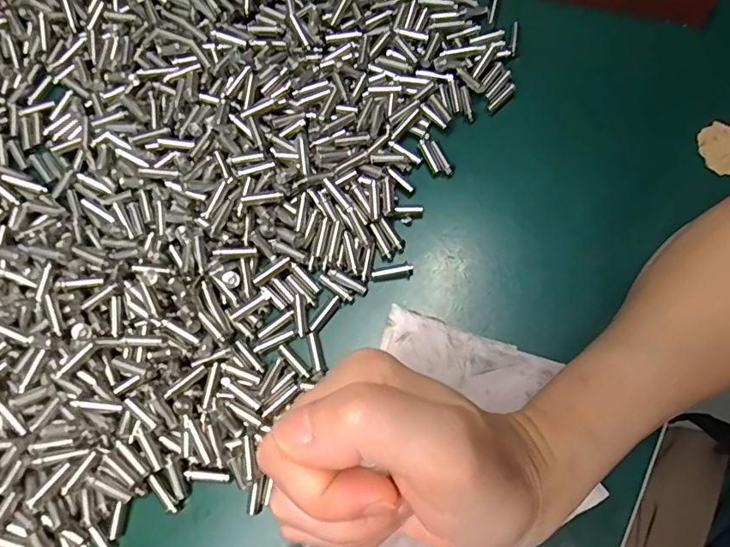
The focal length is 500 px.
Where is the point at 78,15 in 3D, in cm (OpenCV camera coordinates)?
(-16.9, -15.3, 30.4)

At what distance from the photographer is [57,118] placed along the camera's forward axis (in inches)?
11.58

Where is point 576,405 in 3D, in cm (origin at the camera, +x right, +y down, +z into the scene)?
(7.0, 4.4, 16.1)

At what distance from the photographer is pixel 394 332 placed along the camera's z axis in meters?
0.238

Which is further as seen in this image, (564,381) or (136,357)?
(136,357)

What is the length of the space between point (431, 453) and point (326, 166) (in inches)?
6.89

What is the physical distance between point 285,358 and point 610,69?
285 mm

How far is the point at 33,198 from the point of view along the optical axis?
0.280 metres

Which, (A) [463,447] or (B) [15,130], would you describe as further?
(B) [15,130]

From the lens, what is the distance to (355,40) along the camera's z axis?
0.281m

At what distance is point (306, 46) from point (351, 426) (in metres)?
0.233

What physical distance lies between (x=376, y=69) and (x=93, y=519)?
0.261 meters

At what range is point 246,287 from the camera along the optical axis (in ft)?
0.811

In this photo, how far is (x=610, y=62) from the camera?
1.070 feet

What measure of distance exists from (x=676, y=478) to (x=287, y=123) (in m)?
0.369

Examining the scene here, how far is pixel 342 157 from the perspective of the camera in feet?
0.856

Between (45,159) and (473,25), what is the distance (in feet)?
0.827

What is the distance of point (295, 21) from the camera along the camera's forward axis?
28.1 centimetres

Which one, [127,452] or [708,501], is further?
[708,501]

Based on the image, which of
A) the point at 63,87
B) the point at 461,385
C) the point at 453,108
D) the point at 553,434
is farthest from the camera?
the point at 63,87

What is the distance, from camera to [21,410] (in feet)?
0.774

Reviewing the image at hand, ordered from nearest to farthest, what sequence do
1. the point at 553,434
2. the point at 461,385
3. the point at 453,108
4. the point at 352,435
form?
the point at 352,435 < the point at 553,434 < the point at 461,385 < the point at 453,108

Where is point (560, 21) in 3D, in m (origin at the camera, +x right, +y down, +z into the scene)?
(0.137, -0.176, 0.340)
